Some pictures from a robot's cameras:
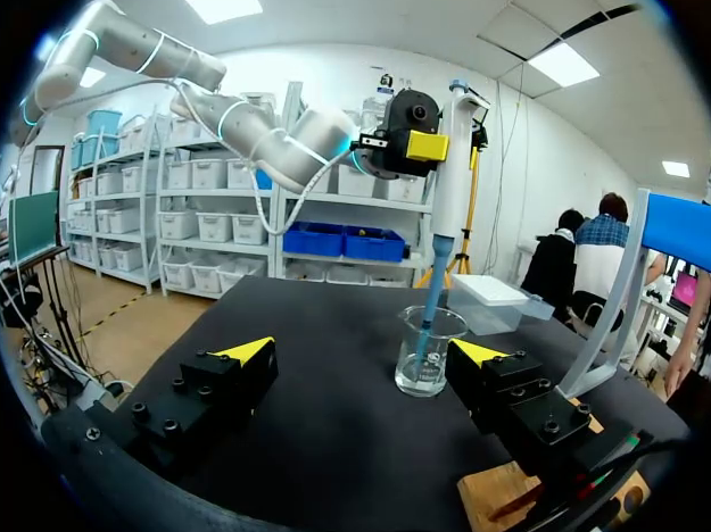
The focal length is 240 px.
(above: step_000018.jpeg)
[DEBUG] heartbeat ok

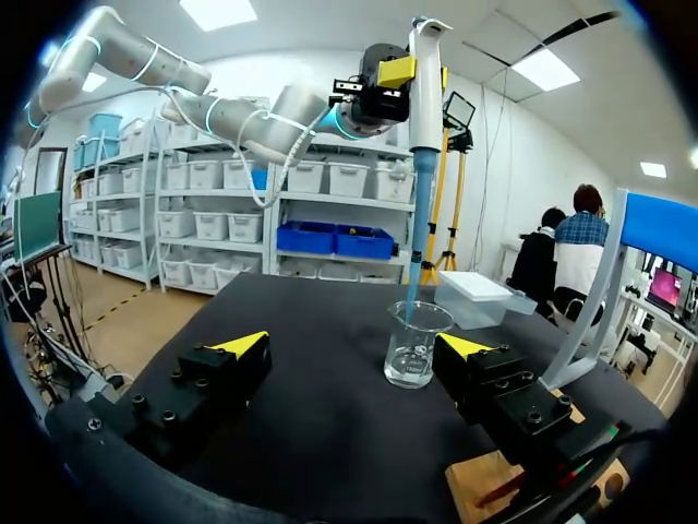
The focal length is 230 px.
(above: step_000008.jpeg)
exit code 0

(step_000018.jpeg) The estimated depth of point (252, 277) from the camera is 506 millimeters.
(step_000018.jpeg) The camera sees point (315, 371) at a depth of 247 millimeters.
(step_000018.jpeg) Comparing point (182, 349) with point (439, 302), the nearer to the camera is point (182, 349).
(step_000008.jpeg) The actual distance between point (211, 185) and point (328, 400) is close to 1875 millimeters.
